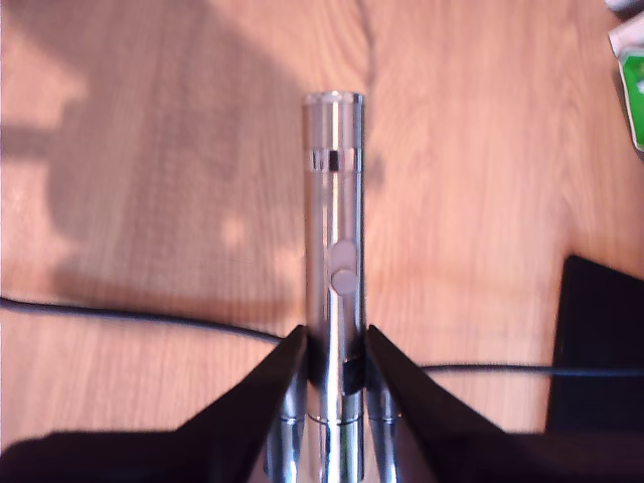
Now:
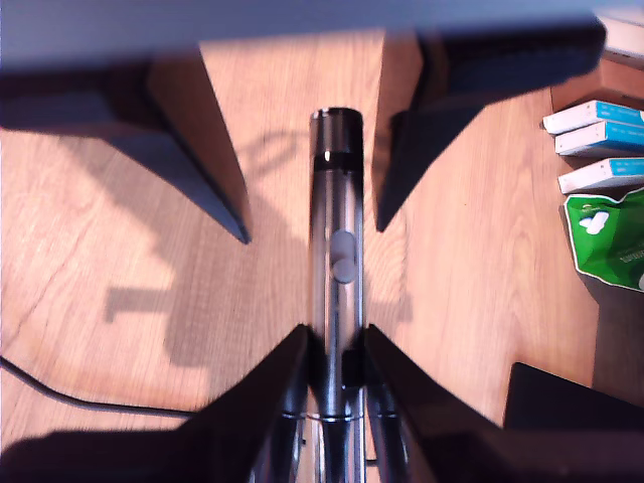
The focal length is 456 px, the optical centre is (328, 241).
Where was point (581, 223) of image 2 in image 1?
[639, 88]
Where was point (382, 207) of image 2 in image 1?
moved
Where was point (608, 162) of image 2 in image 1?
out of view
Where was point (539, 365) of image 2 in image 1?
[596, 258]
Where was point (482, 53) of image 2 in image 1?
moved
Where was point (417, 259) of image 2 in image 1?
[444, 130]
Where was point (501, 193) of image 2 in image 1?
[544, 52]
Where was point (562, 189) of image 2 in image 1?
[614, 47]
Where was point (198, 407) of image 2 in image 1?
[174, 309]
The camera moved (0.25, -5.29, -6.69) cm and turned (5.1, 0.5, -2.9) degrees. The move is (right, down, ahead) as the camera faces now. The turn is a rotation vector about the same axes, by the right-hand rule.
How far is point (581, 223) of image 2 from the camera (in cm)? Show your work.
In image 1: (639, 88)
Lens distortion: small
Corrected for the turn = (639, 88) rotated by (-5.1, -0.5, 2.9) degrees = (632, 148)
Shift in y = 148 − 223 = -75 px
Pixels from centre = 148 − 241 = -93 px
Depth = (focal length × move down − pixels from centre × move ahead) / shift = (456 × (-5.29) − (-93) × (-6.69)) / (-75) = (-2412.24 − 622.17) / (-75) = -3034.41 / (-75) = 40.5 cm
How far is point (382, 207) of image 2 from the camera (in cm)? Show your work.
In image 1: it moved, so can't triangulate
Depth by eye ≈ 13.9 cm
